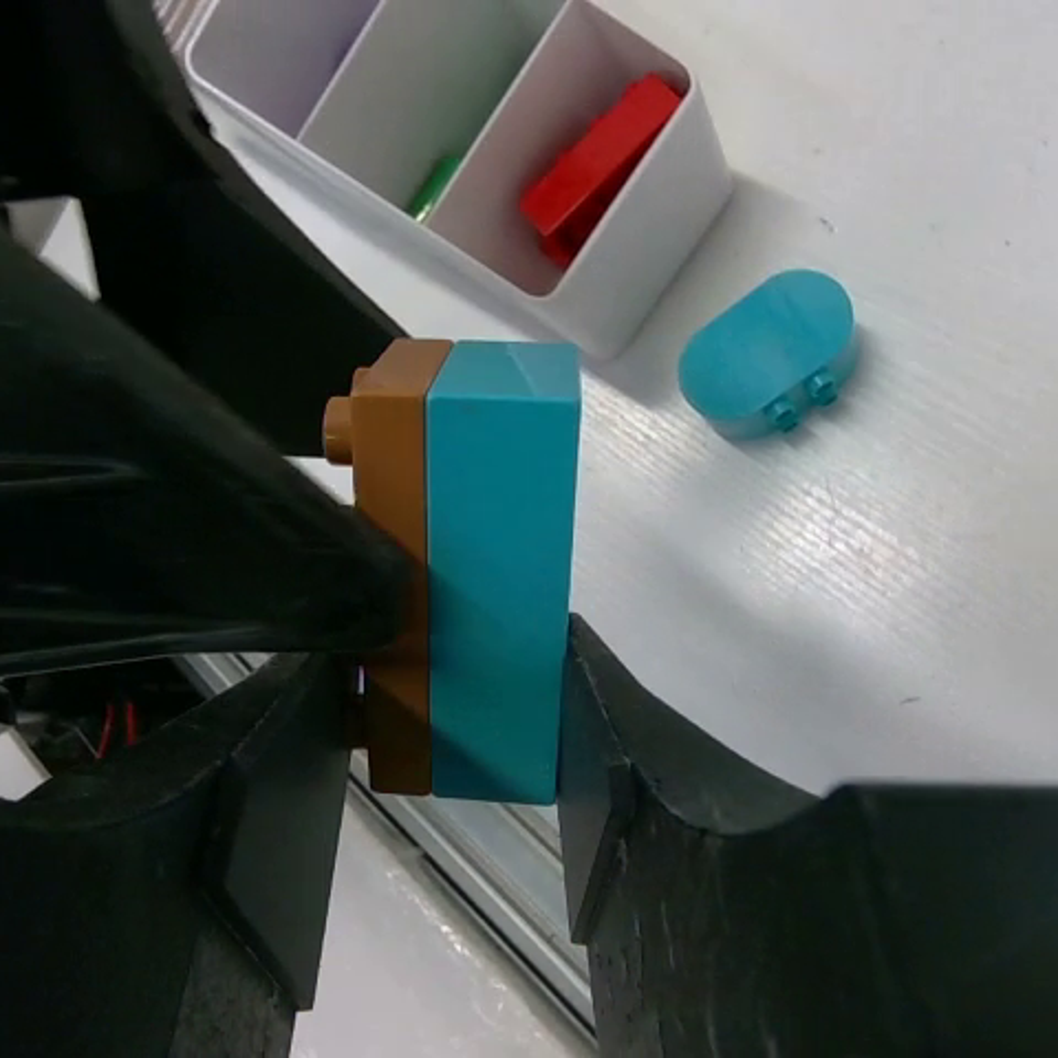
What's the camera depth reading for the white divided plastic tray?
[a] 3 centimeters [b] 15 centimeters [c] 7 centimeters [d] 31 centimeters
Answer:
[d] 31 centimeters
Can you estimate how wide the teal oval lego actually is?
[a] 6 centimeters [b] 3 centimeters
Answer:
[a] 6 centimeters
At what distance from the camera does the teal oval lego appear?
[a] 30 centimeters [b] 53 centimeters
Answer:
[a] 30 centimeters
